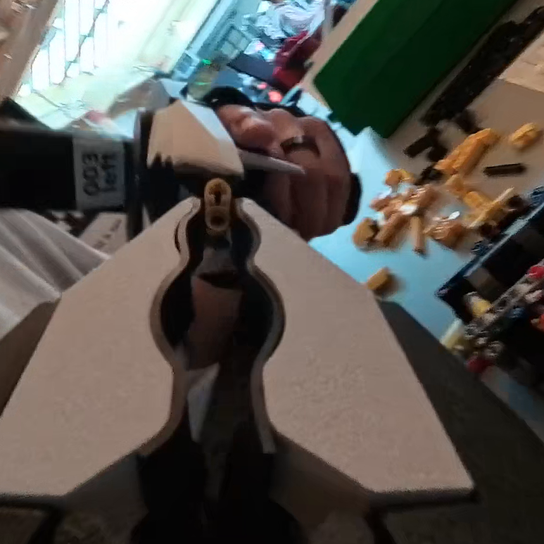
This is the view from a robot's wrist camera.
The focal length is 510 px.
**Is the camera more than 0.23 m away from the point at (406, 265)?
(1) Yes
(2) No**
1

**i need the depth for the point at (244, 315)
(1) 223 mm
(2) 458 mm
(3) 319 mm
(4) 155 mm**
2

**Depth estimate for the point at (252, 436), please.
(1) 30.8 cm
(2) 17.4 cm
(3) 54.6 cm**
1

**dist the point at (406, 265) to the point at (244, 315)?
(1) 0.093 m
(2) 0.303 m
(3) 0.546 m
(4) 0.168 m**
4

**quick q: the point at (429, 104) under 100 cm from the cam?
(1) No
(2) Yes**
2

